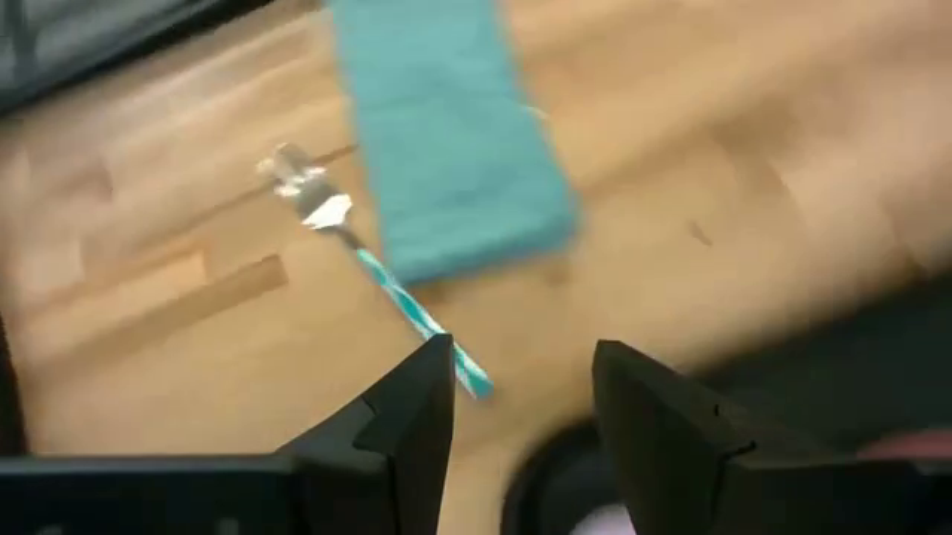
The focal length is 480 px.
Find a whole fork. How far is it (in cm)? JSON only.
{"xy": [322, 202], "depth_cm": 33.2}
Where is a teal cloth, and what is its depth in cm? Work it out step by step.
Pixel: (478, 202)
Edge pixels: (360, 144), (529, 106)
Size in pixels = √((529 - 360)² + (144 - 106)²) = 173 px
True size ≈ 11.9 cm
Distance = focal length · true size / size in pixels = 480 · 11.9 / 173 = 33.0 cm
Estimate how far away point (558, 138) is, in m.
0.324
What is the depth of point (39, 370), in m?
0.332
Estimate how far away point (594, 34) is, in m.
0.333
